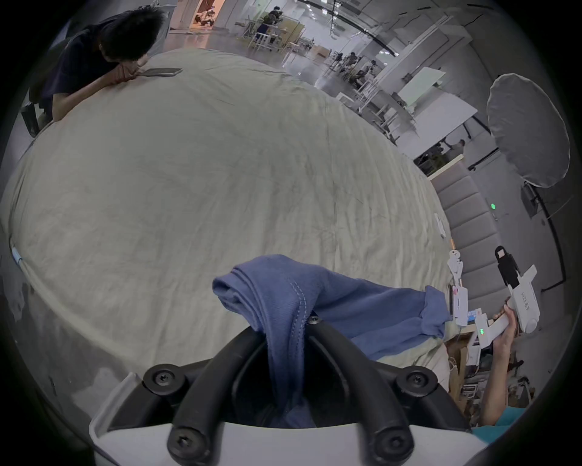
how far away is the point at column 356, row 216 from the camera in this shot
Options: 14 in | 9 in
14 in
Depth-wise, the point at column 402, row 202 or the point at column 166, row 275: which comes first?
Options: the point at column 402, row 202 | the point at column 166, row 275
the point at column 166, row 275
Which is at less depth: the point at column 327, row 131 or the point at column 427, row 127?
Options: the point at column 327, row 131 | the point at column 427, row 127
the point at column 327, row 131
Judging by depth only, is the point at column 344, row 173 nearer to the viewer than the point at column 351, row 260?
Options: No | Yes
No
